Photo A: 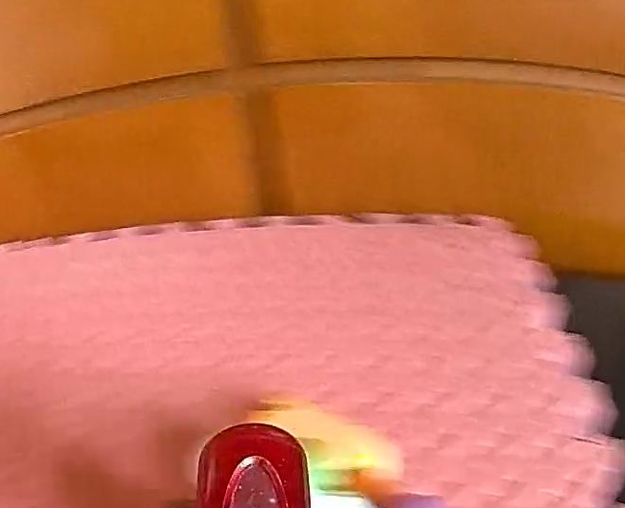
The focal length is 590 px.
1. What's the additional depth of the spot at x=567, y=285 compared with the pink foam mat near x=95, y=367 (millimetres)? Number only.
107
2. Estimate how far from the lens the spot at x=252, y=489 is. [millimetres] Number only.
111
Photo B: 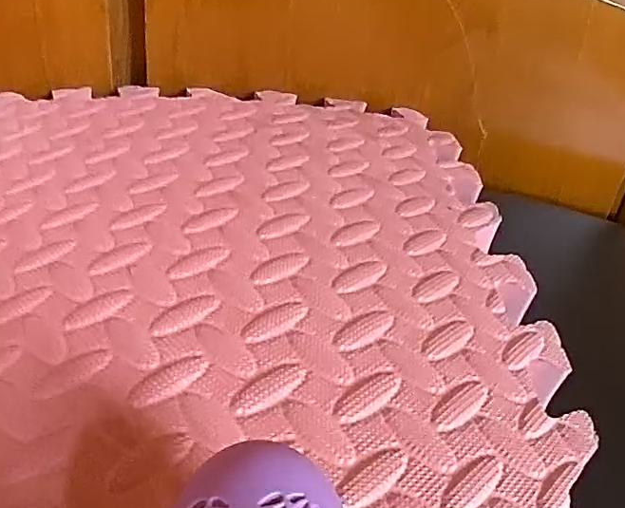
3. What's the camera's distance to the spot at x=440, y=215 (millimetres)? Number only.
286
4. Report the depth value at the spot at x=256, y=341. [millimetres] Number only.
196
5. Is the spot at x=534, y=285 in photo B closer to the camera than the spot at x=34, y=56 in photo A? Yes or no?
Yes
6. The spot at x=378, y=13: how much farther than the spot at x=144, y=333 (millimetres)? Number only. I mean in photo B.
172
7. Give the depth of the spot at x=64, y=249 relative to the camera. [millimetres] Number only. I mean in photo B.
226
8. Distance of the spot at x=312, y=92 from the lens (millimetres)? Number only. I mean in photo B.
397
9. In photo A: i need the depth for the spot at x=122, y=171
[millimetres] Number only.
508
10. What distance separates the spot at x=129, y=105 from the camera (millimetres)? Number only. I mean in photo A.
479
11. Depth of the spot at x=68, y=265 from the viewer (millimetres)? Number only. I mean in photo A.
473
